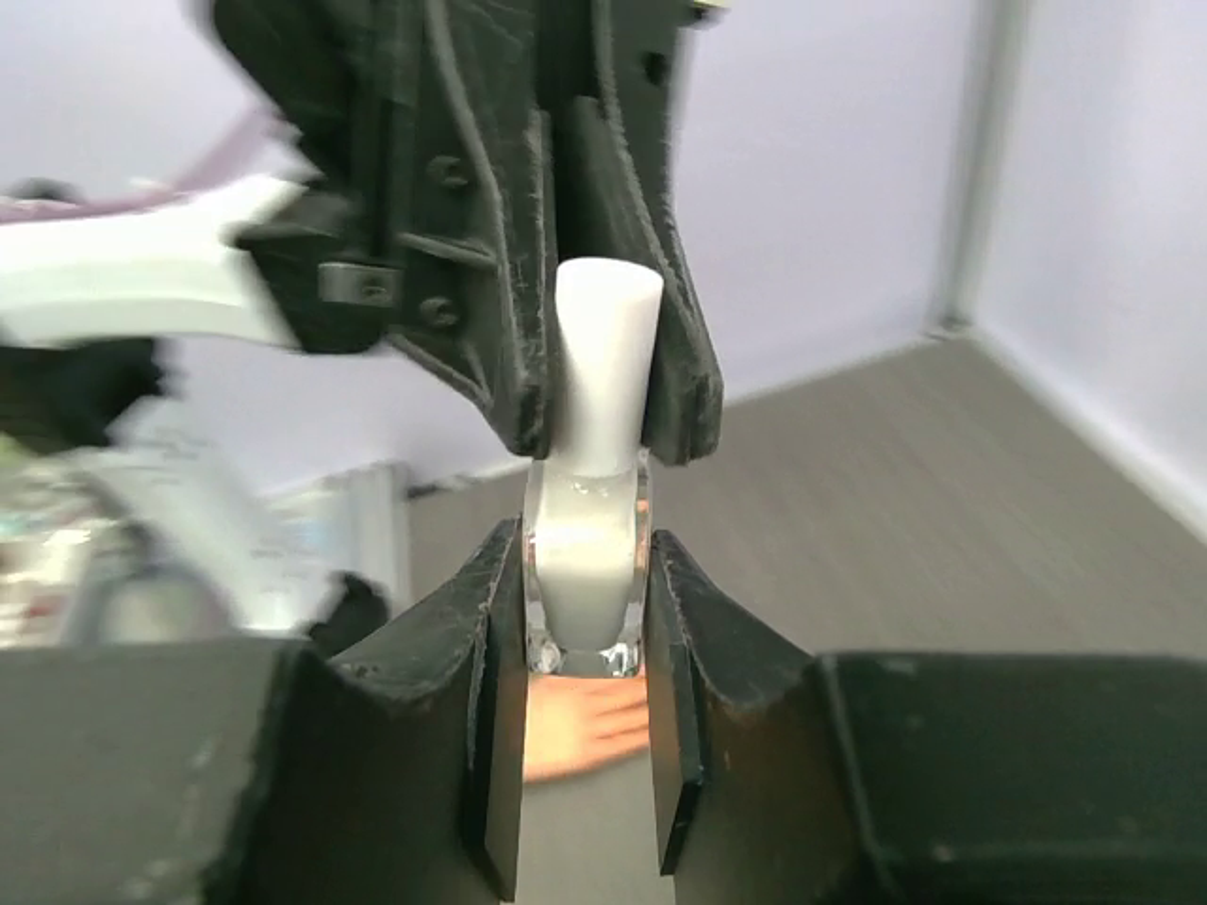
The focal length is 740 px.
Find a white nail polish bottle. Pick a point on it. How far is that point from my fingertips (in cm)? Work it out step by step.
Where the fingertips would meet: at (592, 540), depth ≈ 14.9 cm
White nail polish bottle: at (589, 491), depth ≈ 11.4 cm
Ahead = object depth - fingertip depth = 11.4 - 14.9 = -3.5 cm
Right of the fingertips ≈ 0.0 cm
Down from the fingertips ≈ -1.2 cm
Total distance = √(ahead² + right² + down²) = √((-3.5)² + 0.0² + (-1.2)²) = 3.7 cm
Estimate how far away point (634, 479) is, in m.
0.116
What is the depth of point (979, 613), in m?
0.620
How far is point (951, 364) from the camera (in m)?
0.855
